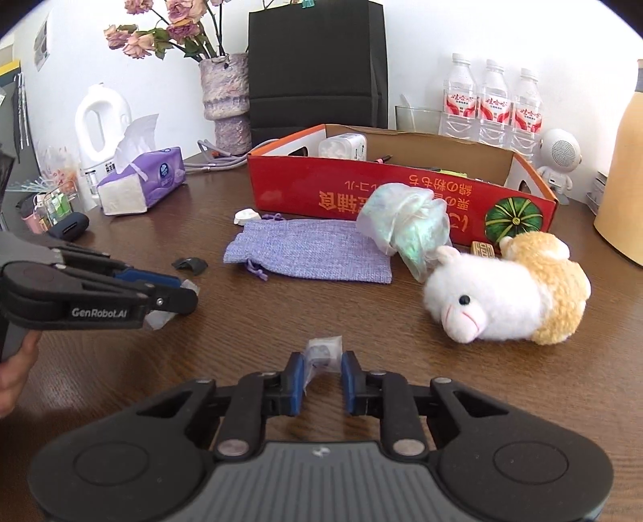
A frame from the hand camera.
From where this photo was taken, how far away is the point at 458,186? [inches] 9.4
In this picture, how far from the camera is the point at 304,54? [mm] 408
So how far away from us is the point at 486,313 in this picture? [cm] 16.0
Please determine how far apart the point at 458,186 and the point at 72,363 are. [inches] 14.4
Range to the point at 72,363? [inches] 6.8
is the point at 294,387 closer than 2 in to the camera nope
